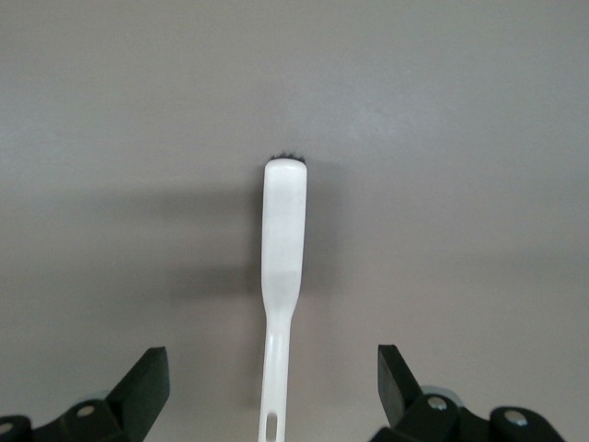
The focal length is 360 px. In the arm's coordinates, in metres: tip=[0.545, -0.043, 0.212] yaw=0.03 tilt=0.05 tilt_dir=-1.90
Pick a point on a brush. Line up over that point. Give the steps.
Brush: at (283, 249)
Spot straight below the gripper: (286, 258)
Error right in the picture ~ -0.002 m
Error up in the picture ~ 0.008 m
Picture right, in the arm's axes = (cos(yaw), sin(yaw)) = (cos(0.03), sin(0.03)) = (1.000, 0.030)
Picture up, in the arm's axes = (-sin(yaw), cos(yaw)) = (-0.030, 1.000)
Move = error right * picture right + error up * picture up = -0.002 * (1.000, 0.030) + 0.008 * (-0.030, 1.000) = (-0.002, 0.008) m
Goal = tip + move = (0.545, -0.043) + (-0.002, 0.008) = (0.543, -0.035) m
Distance to move = sqrt((-0.002)**2 + 0.008**2) = 0.008 m
Lined up before moving (within 0.02 m)? 0.008 < 0.02, so yes
